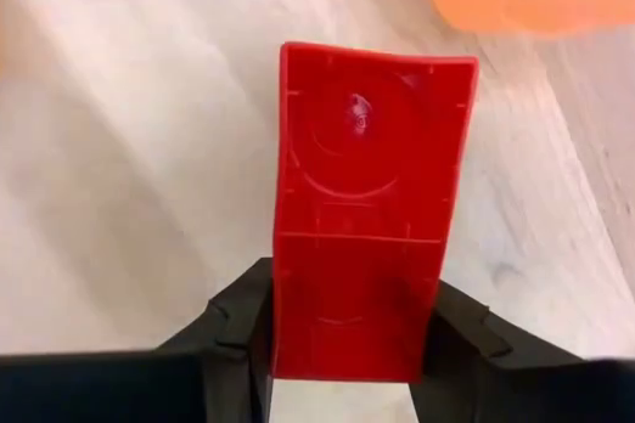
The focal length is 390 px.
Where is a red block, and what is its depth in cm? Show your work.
Location: (371, 204)
Endpoints: (366, 380), (379, 54)
Apparent size = sqrt((379 - 366)^2 + (380 - 54)^2) = 326 px
True size ≈ 6.4 cm
Distance from the camera = focal length * true size / apparent size = 390 * 6.4 / 326 = 7.7 cm
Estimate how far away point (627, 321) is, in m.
0.175
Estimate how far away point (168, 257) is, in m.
0.162
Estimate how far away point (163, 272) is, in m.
0.163
